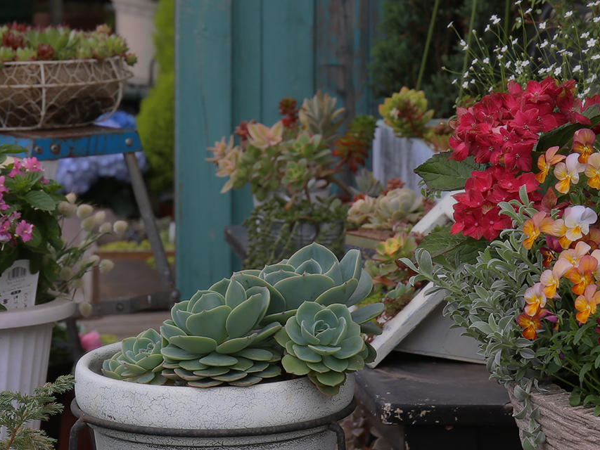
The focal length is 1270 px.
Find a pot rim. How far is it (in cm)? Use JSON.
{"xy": [199, 400], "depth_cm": 116.0}
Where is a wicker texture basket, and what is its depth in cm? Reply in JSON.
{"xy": [21, 93], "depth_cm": 220.3}
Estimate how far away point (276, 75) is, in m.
2.88
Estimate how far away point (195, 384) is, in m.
1.17
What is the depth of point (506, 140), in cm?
111.7
